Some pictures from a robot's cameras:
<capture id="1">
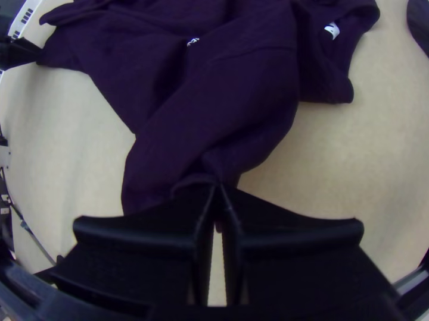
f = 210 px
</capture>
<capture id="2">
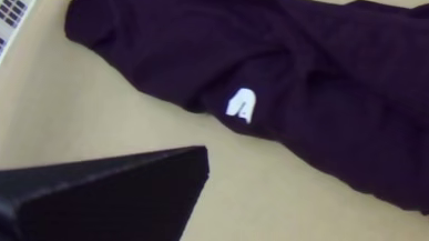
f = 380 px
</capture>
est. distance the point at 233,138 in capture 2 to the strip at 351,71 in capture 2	141 mm.
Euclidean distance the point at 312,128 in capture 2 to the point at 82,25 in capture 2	435 mm.
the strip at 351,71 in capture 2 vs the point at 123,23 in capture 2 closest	The strip at 351,71 in capture 2.
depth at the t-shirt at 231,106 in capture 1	122 mm.
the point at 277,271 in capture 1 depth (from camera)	37 mm.
